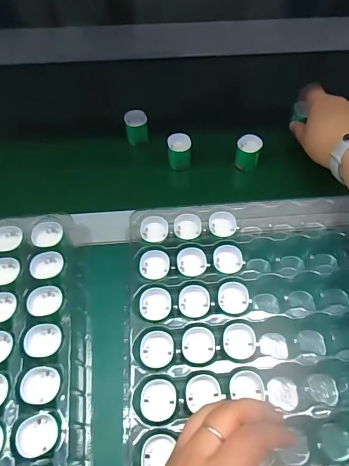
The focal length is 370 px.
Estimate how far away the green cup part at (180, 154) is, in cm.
47.0
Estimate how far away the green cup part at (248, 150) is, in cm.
46.5
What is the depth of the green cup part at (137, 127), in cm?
48.3
